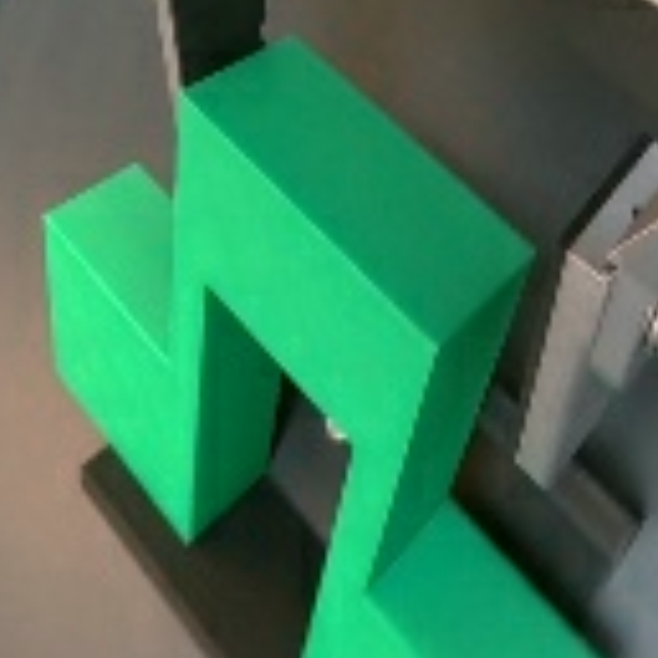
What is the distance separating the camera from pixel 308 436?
0.741 feet

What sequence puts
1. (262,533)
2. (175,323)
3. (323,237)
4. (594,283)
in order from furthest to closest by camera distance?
(262,533), (175,323), (323,237), (594,283)

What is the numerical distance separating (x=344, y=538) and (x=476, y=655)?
3.3 cm

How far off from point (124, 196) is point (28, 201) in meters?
0.090

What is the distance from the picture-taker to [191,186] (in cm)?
15.4

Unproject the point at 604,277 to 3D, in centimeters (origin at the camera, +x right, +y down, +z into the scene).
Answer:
(3.6, -0.5, 10.6)

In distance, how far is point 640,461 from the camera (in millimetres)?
197

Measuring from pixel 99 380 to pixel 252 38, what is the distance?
8.9 centimetres

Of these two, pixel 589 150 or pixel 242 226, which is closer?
pixel 242 226

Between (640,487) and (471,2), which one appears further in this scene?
(471,2)

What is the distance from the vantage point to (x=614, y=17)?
21.1 centimetres

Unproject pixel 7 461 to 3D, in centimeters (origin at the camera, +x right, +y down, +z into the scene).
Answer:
(-11.5, 3.6, 28.1)

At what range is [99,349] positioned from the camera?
8.21 inches

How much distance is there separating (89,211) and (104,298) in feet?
0.073

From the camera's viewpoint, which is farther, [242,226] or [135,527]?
[135,527]

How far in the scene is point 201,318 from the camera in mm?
169

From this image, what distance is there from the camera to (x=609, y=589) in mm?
196

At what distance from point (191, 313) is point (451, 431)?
58mm

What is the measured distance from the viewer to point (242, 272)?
0.499ft

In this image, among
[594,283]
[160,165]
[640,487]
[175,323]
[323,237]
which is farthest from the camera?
[160,165]

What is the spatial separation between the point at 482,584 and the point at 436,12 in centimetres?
12.5

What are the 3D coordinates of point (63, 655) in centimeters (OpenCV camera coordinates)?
(-9.0, 8.3, 26.3)

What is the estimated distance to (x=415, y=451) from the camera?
14.0 centimetres
